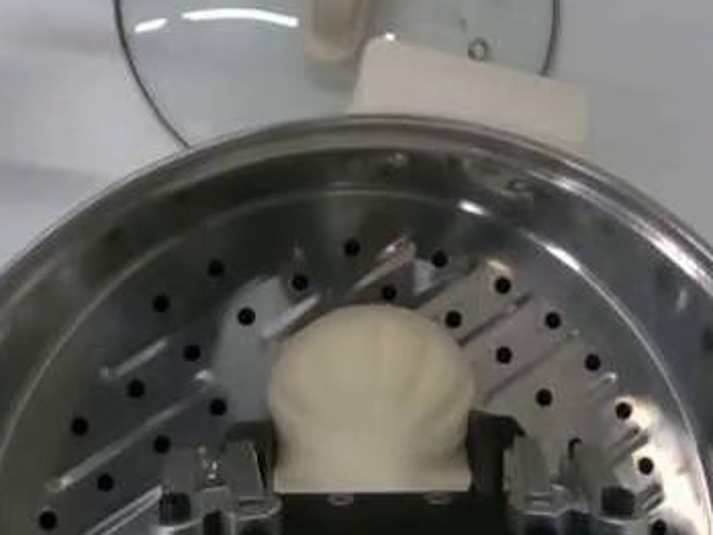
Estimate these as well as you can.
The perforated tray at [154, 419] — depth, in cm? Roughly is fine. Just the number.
25
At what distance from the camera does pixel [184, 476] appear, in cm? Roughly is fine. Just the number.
17
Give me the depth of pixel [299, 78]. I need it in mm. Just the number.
422
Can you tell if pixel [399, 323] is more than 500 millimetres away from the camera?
No.
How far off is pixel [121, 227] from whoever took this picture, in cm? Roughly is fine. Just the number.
20
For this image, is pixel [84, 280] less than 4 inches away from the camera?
No.
